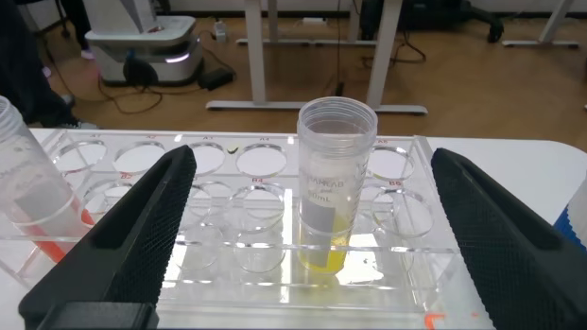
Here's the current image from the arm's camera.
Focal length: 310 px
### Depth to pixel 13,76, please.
1.26 metres

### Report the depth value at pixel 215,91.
1.83 metres

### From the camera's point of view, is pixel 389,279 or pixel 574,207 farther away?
pixel 389,279

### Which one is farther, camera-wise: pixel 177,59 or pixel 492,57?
pixel 492,57

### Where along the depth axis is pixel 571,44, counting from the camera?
2.35 metres

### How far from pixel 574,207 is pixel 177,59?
1.92 metres

